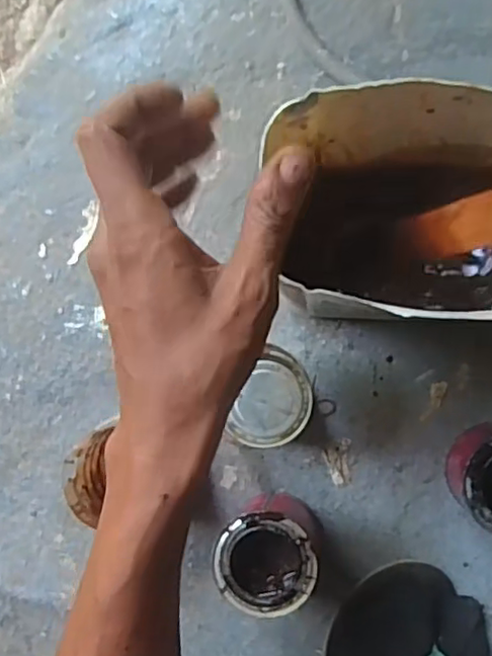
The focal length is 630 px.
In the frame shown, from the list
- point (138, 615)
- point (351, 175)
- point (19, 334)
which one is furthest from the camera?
point (19, 334)

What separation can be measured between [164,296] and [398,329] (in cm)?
28.7

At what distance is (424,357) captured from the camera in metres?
0.497

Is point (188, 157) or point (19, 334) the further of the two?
point (19, 334)

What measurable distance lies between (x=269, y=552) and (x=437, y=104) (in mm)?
345

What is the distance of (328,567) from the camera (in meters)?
0.494

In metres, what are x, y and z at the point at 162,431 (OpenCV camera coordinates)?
(-0.036, 0.045, 0.266)

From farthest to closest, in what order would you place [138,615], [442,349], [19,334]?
[19,334] → [442,349] → [138,615]

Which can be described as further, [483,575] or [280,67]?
[280,67]

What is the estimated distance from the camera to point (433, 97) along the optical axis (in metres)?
0.349

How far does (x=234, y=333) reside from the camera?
0.261 m

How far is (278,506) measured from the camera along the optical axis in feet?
1.613

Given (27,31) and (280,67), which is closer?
(280,67)

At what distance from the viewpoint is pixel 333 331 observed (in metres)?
0.508

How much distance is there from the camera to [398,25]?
517 mm

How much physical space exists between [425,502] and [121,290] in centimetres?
33.3

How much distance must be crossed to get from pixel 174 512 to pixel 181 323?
3.27 inches

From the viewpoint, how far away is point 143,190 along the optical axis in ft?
0.864

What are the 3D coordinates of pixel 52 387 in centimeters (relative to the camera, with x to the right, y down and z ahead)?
(-16.7, 5.2, 53.9)

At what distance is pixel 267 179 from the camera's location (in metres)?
0.271

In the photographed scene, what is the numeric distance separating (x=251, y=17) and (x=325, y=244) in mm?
210

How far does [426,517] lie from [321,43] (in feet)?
1.267

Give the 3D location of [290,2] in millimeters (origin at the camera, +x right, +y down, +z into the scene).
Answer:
(35, -258, 521)
